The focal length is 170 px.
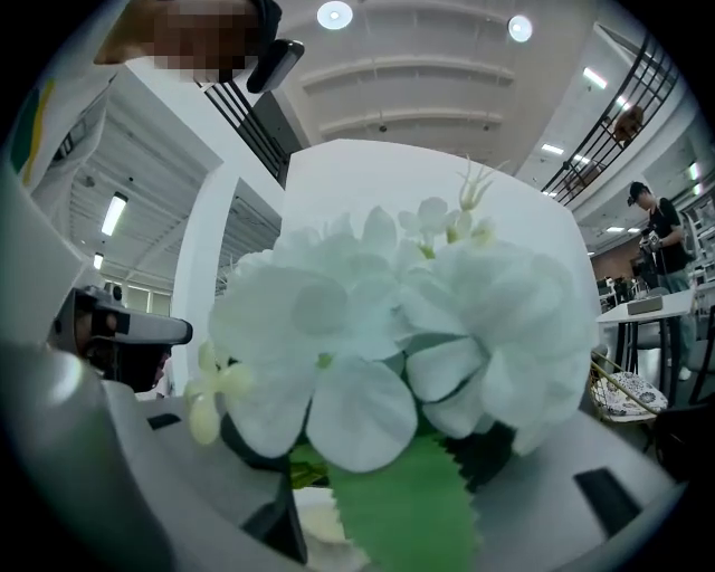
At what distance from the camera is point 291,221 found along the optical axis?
1.88 meters

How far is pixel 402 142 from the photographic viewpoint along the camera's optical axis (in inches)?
165.37

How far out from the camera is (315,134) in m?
3.47

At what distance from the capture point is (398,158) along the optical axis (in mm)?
1834

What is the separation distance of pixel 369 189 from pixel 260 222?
1.51 meters

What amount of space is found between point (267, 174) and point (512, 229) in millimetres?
2841

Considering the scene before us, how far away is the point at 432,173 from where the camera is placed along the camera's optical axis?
5.563ft

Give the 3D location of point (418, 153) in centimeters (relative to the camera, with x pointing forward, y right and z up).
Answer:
(181.9, 78.7, 177.1)

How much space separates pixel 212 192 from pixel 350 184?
1435mm

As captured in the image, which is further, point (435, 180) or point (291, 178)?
point (291, 178)

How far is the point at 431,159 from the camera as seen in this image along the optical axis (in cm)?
176.4

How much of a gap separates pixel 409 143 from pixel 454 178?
4141 millimetres

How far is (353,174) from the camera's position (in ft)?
6.13

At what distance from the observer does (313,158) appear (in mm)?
2108

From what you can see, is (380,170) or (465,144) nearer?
(380,170)

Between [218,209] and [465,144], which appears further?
[465,144]

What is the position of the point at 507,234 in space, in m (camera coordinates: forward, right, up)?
(1.396, 1.570, 0.565)
